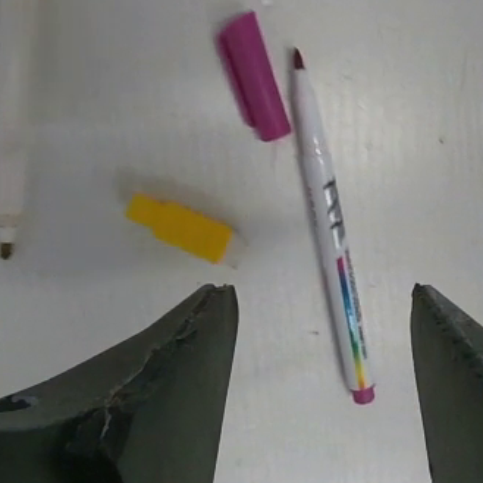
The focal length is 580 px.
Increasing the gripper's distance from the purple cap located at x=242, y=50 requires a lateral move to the right.
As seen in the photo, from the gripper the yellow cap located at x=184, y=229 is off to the left.
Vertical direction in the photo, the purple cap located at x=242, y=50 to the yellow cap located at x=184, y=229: down.
